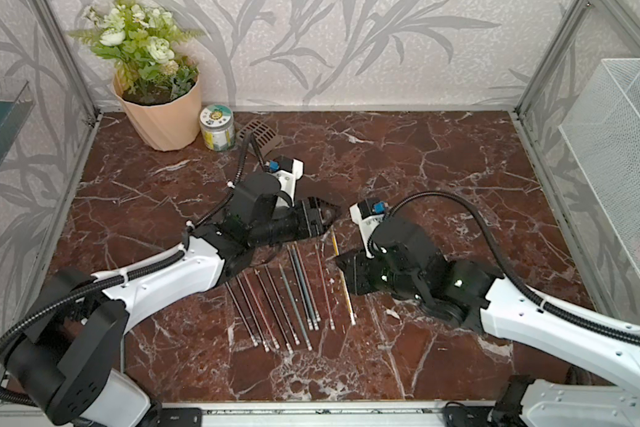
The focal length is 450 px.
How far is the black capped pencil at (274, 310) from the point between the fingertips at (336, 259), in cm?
18.0
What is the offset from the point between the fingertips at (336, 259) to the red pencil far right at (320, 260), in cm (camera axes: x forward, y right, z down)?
14.5, -1.8, 3.8
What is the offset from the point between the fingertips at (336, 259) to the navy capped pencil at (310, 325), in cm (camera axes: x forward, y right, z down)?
5.9, -4.4, 13.9
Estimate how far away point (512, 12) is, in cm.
105.2
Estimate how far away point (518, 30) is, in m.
1.09
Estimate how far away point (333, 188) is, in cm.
107.5
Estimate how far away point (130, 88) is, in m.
1.09
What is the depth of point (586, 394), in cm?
57.1
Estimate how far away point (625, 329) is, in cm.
46.5
